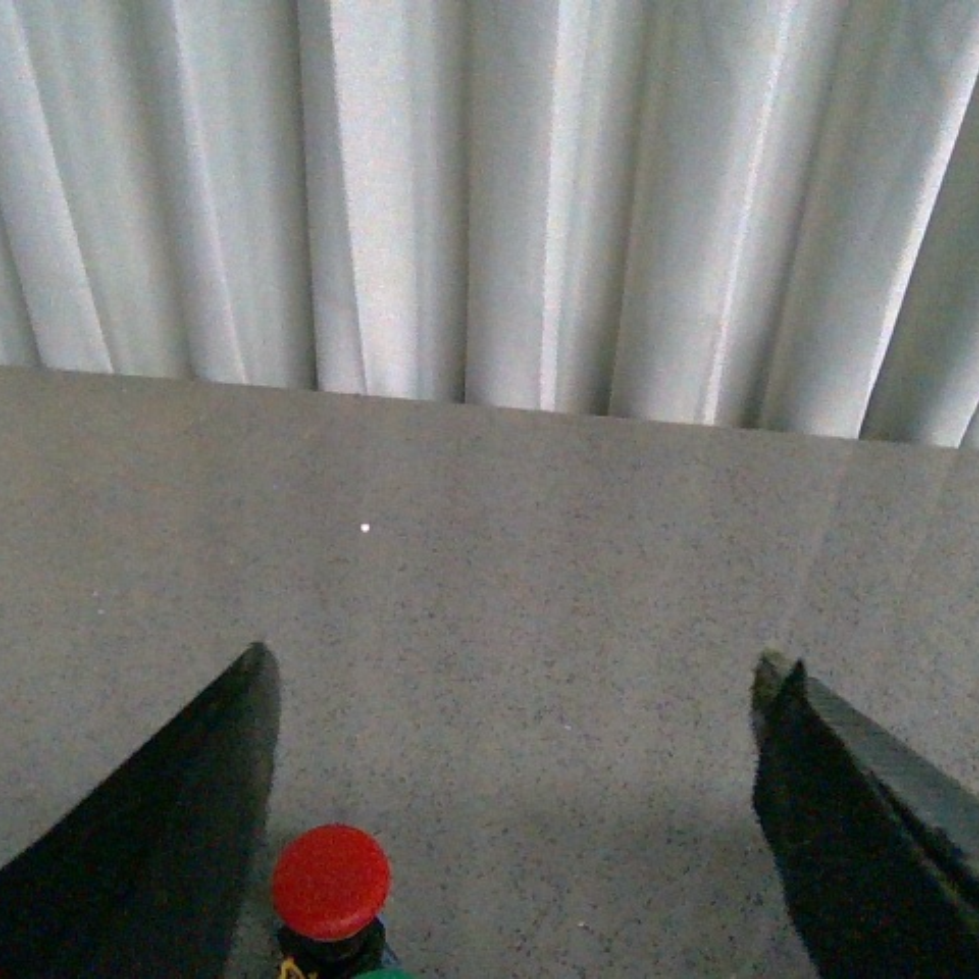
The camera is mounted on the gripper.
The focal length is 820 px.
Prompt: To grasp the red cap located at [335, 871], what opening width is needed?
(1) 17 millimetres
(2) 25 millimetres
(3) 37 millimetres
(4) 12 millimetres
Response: (3) 37 millimetres

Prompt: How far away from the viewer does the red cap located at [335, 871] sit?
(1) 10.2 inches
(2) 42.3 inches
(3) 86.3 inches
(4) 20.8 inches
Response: (1) 10.2 inches

